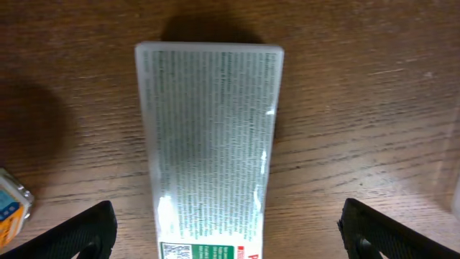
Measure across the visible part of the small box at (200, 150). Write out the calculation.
Actual span ≈ 4.9 cm
Edges: (147, 150), (271, 150)
Span in the image = 271 − 147 = 124 px
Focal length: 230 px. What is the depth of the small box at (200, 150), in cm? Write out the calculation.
Distance from the camera = focal length × actual span ÷ span in the image = 230 × 4.9 ÷ 124 = 9.1 cm
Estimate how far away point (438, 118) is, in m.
0.119
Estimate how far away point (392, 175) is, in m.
0.129
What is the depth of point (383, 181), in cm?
13.0
